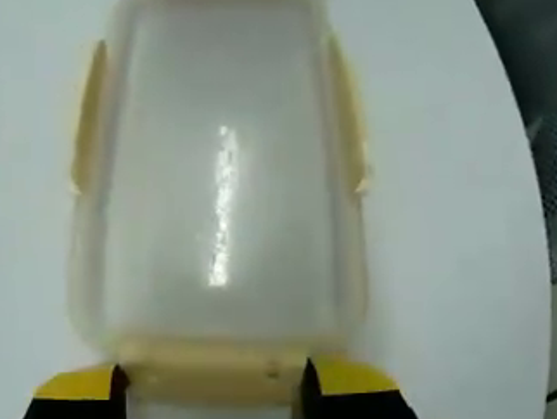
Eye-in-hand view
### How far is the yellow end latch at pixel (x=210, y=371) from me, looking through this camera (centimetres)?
11

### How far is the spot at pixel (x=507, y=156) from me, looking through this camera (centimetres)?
17

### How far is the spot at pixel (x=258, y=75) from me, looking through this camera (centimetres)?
16

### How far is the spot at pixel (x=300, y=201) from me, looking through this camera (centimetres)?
15

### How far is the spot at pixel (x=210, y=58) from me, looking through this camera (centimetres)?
16

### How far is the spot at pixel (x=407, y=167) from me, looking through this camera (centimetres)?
16

